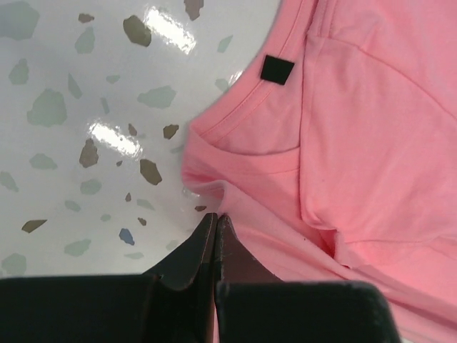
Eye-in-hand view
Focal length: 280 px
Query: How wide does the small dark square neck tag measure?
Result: ~0.019 m
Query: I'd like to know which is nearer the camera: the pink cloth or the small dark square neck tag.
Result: The small dark square neck tag
